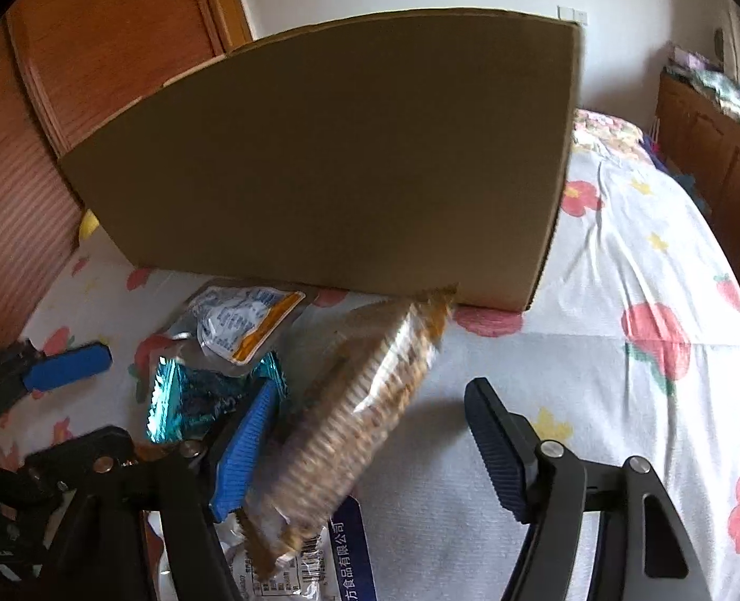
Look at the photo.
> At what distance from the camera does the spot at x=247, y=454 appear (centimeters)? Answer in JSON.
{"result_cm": 8.0}
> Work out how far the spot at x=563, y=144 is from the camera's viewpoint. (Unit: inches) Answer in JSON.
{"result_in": 2.7}
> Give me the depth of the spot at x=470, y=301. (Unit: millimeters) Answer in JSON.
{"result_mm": 134}
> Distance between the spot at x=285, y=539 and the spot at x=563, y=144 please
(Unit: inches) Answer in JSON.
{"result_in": 5.2}
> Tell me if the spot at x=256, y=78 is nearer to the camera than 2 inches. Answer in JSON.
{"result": false}
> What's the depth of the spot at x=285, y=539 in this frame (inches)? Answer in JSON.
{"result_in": 2.8}
